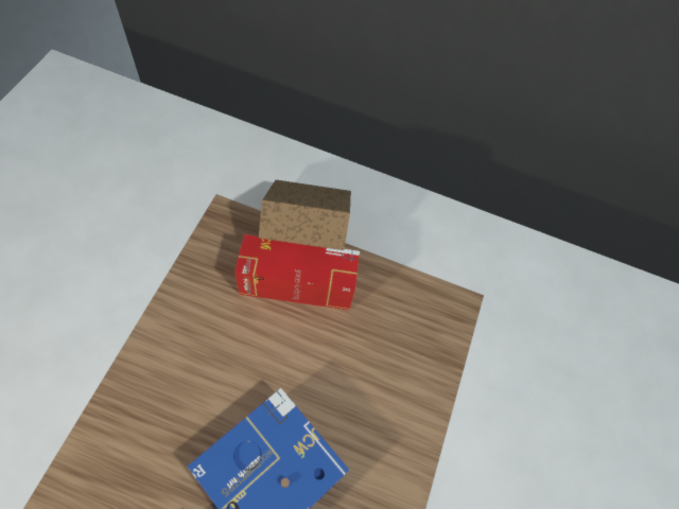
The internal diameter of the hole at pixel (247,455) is 0.9 inches.
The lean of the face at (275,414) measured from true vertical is 90°.
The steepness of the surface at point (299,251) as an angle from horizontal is 0°.
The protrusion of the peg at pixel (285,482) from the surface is 0.3 inches.
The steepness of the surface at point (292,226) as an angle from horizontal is 49°.
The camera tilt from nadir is 28°.
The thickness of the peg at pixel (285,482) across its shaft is 0.3 inches.
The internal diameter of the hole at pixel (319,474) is 0.4 inches.
